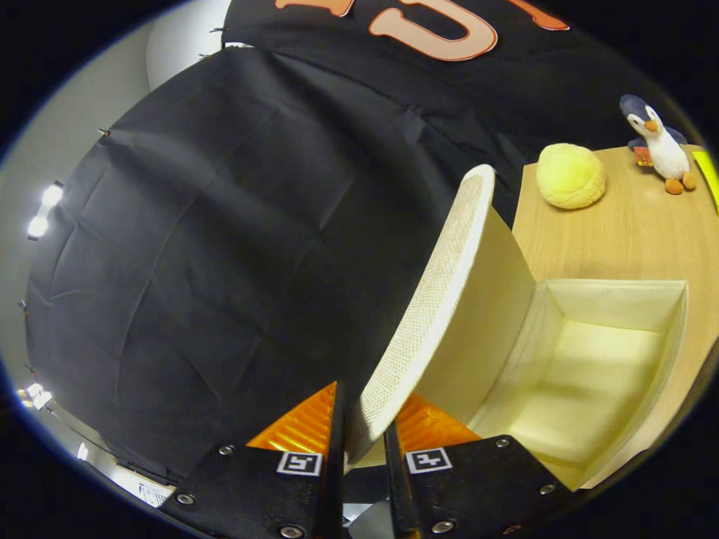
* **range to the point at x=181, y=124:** 0.64 m
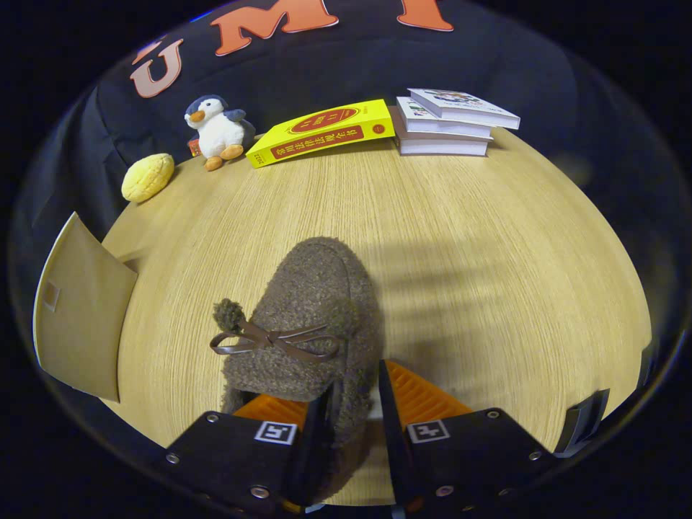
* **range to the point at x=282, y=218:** 0.29 m
